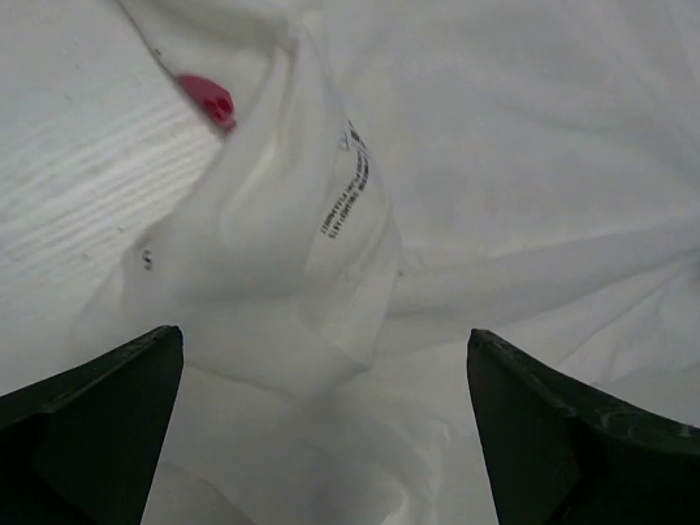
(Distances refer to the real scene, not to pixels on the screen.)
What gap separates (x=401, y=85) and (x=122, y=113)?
14.2cm

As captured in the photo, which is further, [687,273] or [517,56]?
[687,273]

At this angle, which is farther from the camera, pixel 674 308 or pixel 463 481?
pixel 674 308

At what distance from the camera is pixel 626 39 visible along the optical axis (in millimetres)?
344

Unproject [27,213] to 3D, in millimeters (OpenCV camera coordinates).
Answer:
(-137, -21, 214)

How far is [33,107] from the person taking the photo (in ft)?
0.708

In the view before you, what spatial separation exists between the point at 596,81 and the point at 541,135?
60 millimetres

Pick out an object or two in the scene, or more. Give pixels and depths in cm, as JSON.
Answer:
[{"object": "loose t-shirt", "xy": [519, 161], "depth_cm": 31.0}, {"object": "small red tag", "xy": [208, 100], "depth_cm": 23.3}, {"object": "printed label", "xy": [344, 200], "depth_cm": 21.9}]

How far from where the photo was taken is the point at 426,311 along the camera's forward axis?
0.932ft

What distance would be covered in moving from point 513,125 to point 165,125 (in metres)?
0.197

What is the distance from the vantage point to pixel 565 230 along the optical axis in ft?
1.060

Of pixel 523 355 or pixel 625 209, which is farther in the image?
pixel 625 209

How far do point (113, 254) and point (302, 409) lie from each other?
11.7 centimetres

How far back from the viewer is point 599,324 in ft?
1.090

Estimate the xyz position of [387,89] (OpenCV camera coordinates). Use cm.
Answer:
(2.0, -9.3, 27.7)

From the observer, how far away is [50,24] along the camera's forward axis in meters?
0.219

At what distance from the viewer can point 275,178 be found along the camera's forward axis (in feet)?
0.659

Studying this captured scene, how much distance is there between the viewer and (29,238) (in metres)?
0.214
